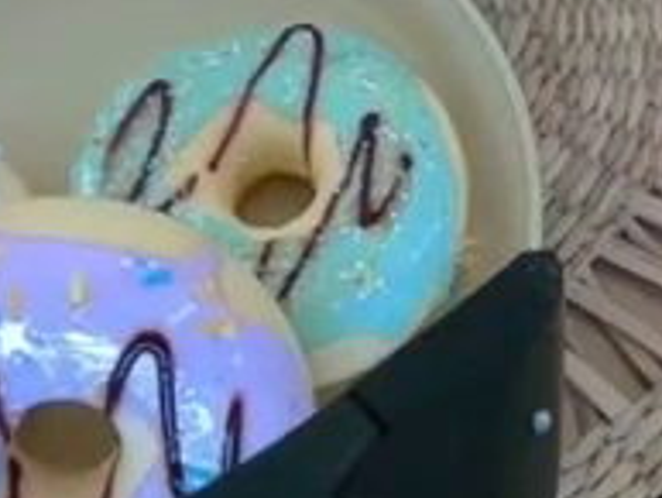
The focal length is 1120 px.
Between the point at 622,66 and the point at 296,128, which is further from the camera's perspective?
the point at 622,66

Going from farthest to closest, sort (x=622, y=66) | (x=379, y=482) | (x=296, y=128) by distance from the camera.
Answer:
1. (x=622, y=66)
2. (x=296, y=128)
3. (x=379, y=482)

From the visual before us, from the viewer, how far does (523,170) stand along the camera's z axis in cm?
24.1

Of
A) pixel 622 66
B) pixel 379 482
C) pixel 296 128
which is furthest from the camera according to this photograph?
pixel 622 66

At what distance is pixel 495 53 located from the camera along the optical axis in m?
0.25

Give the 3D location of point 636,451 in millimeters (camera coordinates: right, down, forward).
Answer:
(66, 44, 238)

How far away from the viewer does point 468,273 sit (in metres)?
0.24

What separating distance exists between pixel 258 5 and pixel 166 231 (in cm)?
10.9

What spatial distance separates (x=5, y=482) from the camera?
8.04 inches

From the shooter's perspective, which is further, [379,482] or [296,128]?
[296,128]

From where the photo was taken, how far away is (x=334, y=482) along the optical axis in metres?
0.07

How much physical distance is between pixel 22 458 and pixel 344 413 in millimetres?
138

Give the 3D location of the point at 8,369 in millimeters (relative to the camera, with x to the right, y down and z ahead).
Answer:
(-49, 18, 197)

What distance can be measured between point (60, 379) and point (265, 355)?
32 mm

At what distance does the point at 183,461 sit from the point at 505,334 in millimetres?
121

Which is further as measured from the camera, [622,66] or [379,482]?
[622,66]

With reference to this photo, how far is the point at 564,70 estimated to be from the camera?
0.929 feet

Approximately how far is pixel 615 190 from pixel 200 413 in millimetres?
119

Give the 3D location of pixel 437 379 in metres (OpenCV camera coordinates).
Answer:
(0.008, 0.009, 0.082)

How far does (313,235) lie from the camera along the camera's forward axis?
9.16 inches

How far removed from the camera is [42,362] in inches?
7.75

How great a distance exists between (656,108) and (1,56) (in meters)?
0.16

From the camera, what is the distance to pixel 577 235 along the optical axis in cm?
26.2
